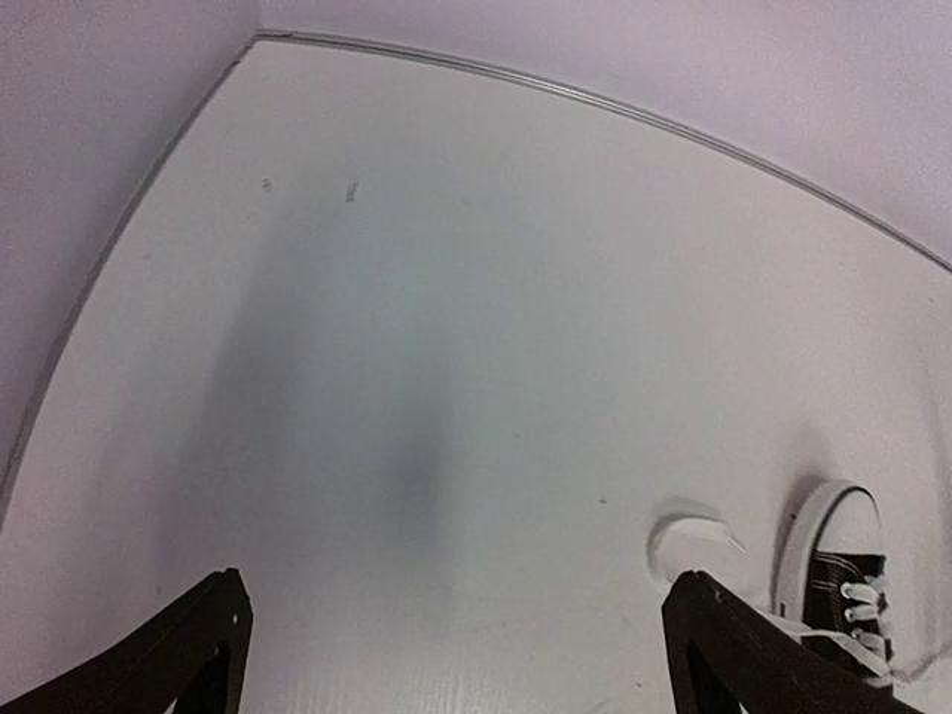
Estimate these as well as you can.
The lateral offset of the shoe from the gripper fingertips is 23.0cm to the right.
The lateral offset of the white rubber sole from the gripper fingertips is 23.1cm to the right.
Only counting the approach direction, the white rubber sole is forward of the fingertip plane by 13.2cm.
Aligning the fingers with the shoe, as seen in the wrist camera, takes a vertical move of 14.5cm down.
